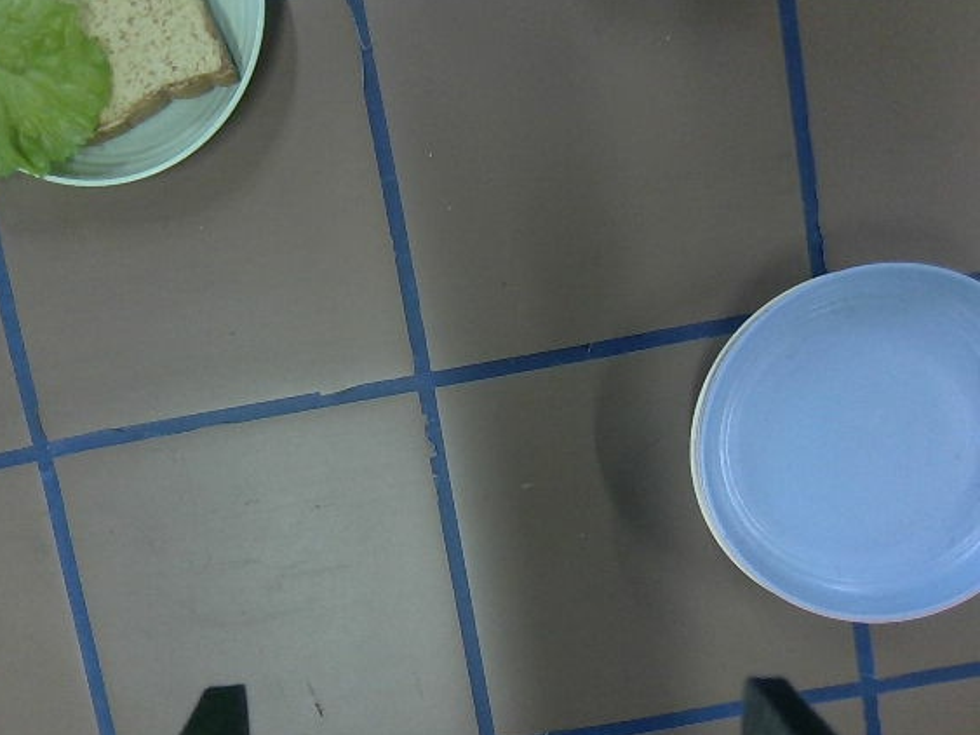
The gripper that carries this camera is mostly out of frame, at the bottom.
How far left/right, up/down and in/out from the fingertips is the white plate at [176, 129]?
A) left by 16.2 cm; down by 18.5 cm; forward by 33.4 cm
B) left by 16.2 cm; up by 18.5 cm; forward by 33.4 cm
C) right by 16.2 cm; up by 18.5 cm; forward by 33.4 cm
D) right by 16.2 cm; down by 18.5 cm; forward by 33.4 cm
B) left by 16.2 cm; up by 18.5 cm; forward by 33.4 cm
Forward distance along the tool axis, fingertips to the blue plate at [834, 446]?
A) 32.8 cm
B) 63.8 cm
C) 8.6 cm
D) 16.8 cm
A) 32.8 cm
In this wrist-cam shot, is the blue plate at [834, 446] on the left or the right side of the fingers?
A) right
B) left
A) right
